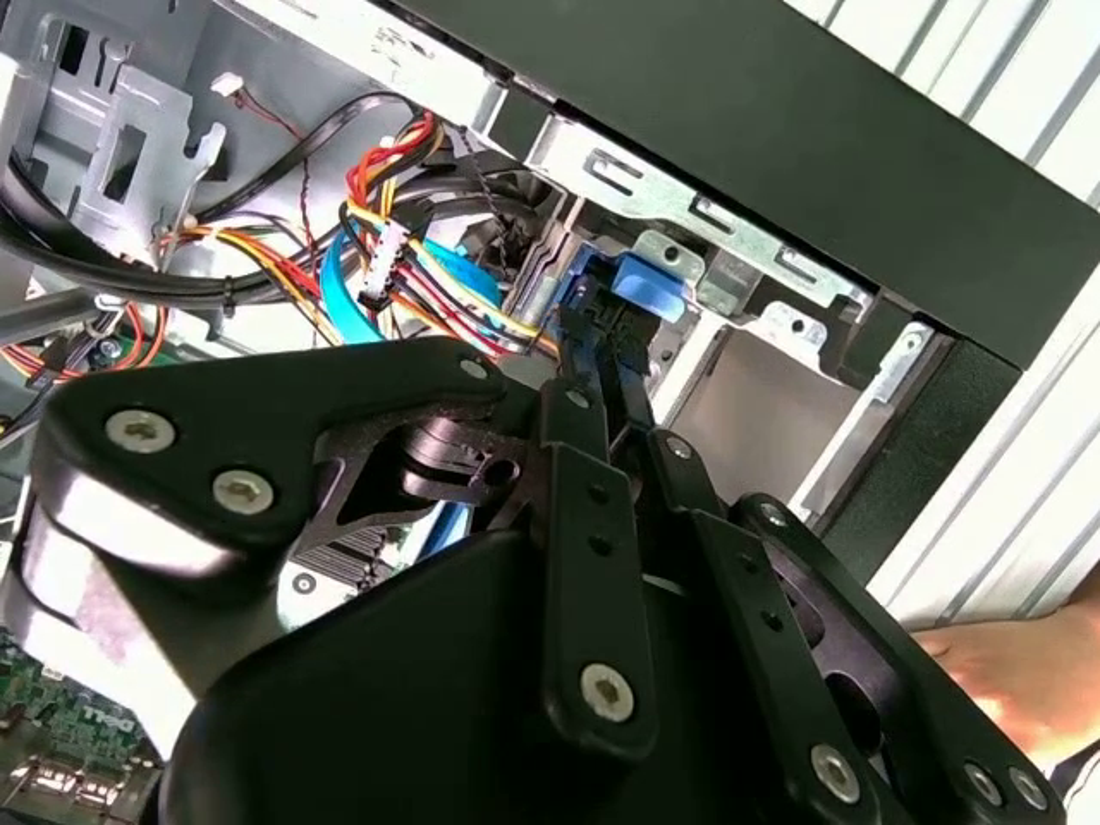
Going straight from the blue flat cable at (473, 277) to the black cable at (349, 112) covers 0.124 m.
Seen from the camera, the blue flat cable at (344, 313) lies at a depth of 0.155 m.
